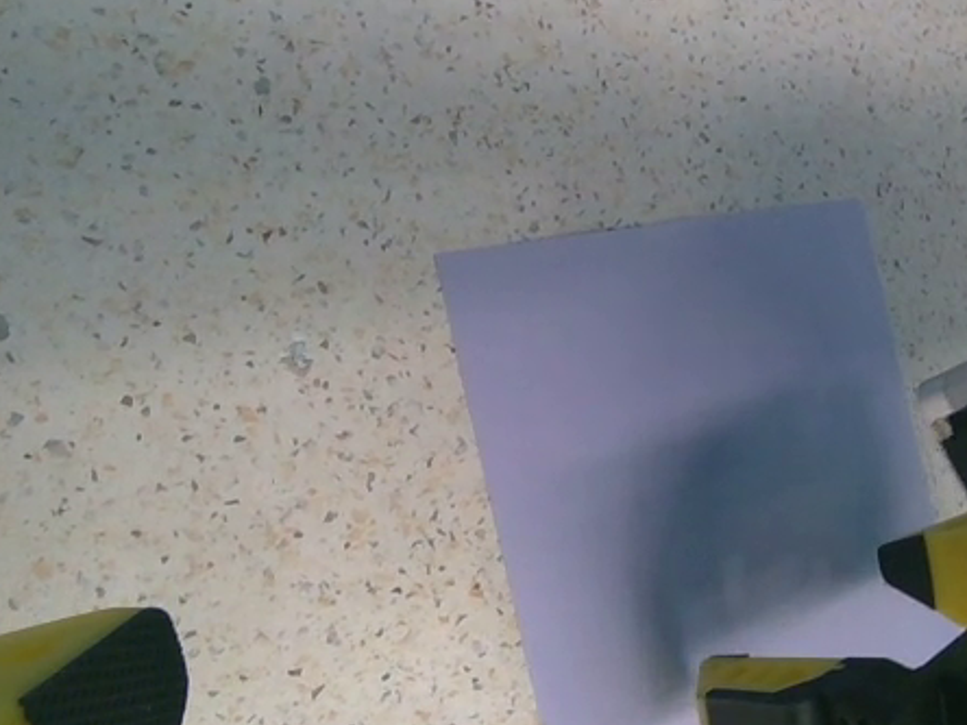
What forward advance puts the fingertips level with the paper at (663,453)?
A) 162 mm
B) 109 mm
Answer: A
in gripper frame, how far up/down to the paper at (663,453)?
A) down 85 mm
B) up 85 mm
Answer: A
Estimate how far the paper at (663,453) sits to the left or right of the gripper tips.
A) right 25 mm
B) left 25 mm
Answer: A
